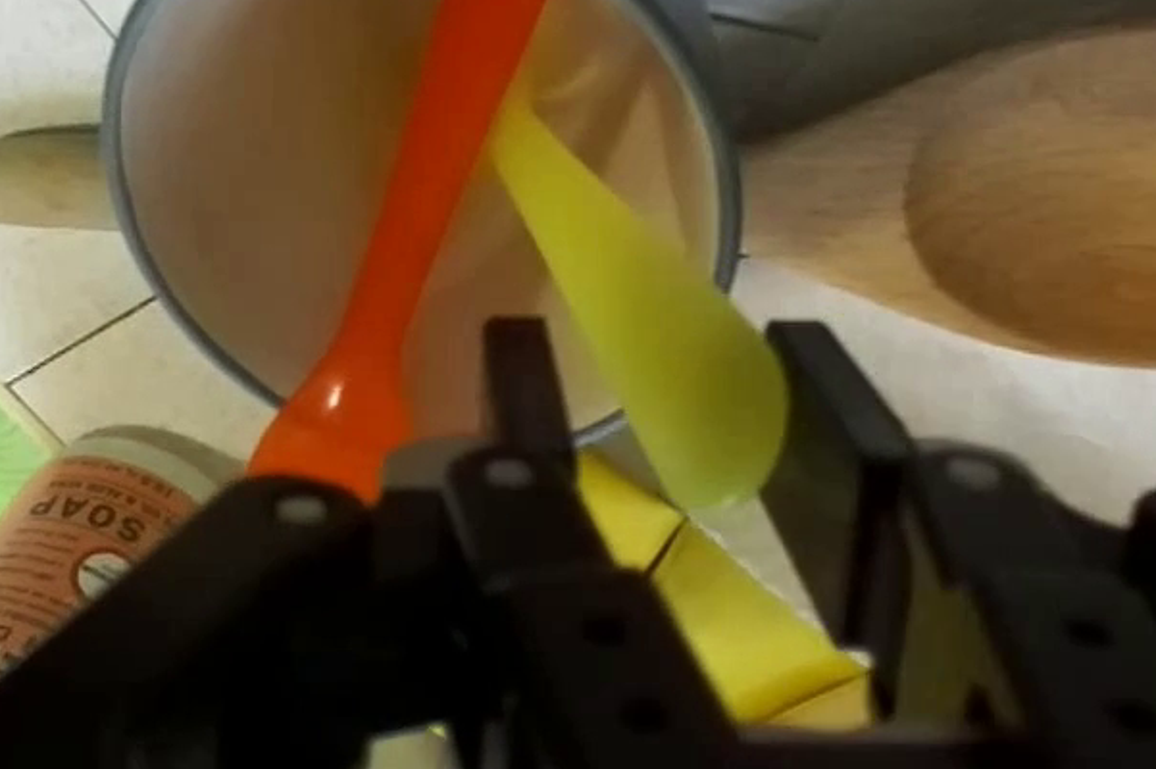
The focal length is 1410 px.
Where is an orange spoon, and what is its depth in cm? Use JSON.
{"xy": [335, 433], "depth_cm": 22.8}
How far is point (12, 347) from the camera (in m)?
0.390
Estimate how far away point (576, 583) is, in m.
0.103
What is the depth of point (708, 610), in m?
0.307
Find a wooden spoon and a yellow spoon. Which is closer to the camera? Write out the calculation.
Wooden spoon: pixel (1147, 193), depth: about 25.0 cm
Yellow spoon: pixel (685, 360), depth: about 16.4 cm
Compare the depths: 16.4 < 25.0
Closer: yellow spoon
